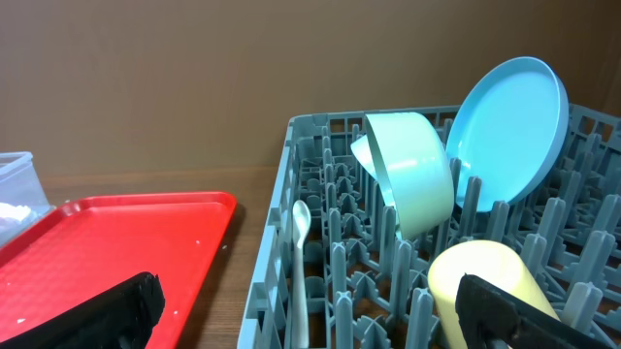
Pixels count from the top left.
Distance from the claw tips to the light blue plate at (509, 126) is estimated at 0.384 m.
